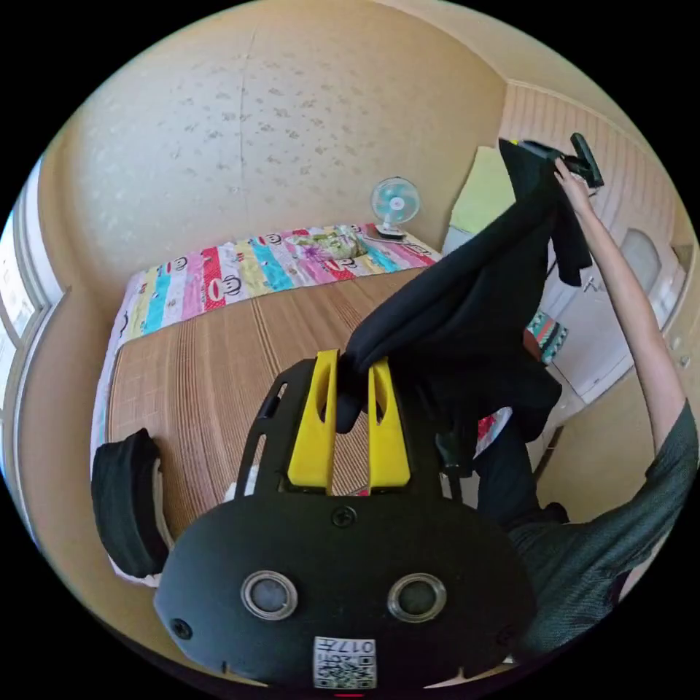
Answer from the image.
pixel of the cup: not visible
